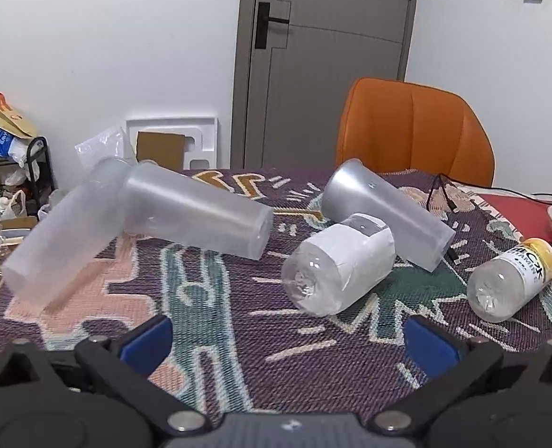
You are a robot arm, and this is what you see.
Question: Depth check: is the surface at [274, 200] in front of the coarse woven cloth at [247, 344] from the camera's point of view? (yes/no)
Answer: No.

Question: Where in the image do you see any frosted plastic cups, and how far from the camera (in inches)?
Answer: [195, 214], 13.1 inches

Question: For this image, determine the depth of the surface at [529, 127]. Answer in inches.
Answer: 34.1

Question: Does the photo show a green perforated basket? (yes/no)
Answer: No.

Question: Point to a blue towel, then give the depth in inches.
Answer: Not in this picture.

